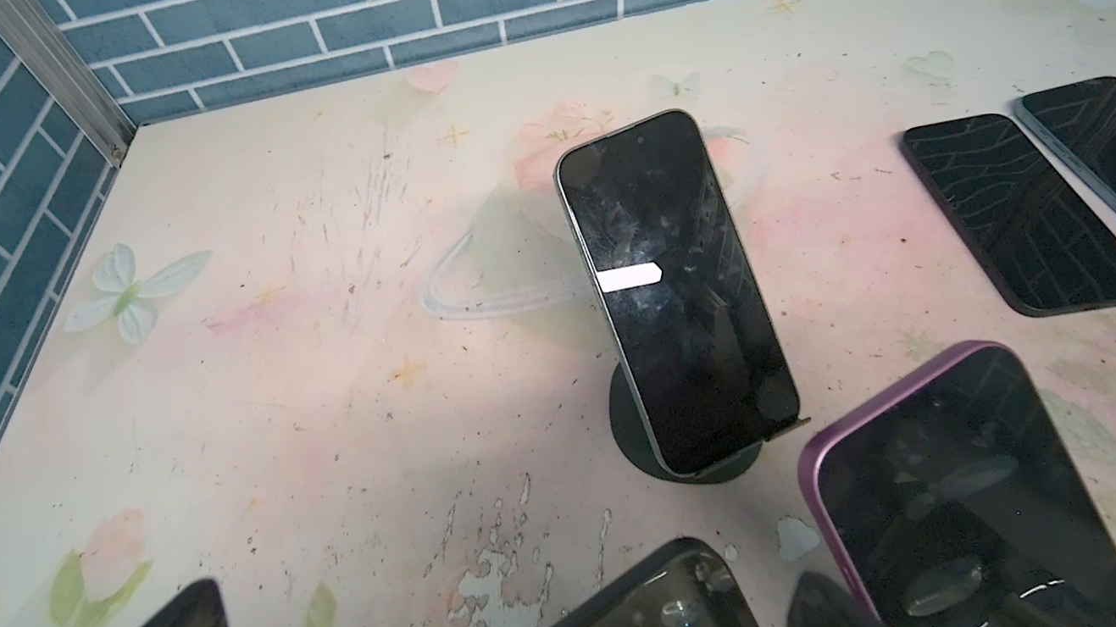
Query: Dragging the purple-edged phone near (967,535) to the right in the image: toward the centre or away from the centre?
Result: away from the centre
Query: Interpolating halfway from the dark phone near (1057,263) toward the propped phone near (651,221), is the new point to the left or right of where you started?
Result: left
Query: Where should a robot be, left or right of the dark phone near (1057,263), to pull it away from the side edge of the picture it's nearest?
Result: left
